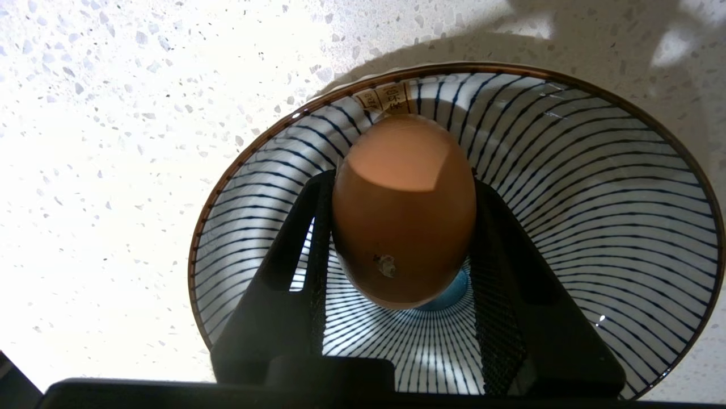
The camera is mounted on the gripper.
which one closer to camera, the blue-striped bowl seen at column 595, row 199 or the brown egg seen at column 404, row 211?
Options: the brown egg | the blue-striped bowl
the brown egg
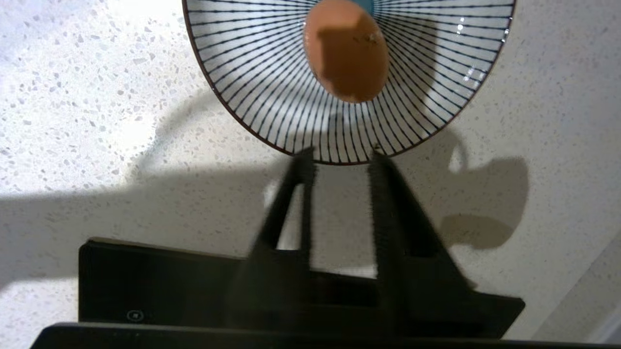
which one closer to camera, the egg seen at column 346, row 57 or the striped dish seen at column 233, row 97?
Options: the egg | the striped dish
the egg
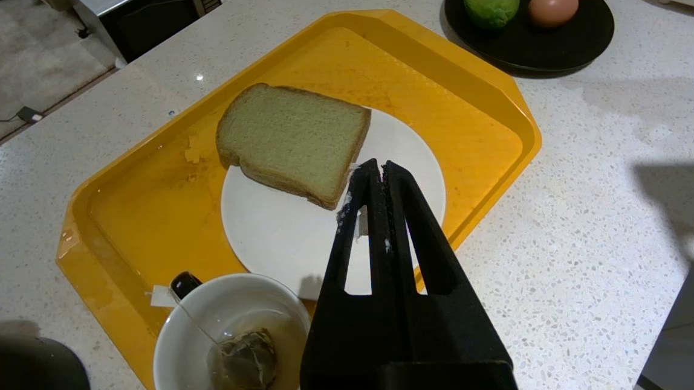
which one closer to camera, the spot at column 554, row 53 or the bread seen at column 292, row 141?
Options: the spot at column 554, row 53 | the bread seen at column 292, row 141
the bread seen at column 292, row 141
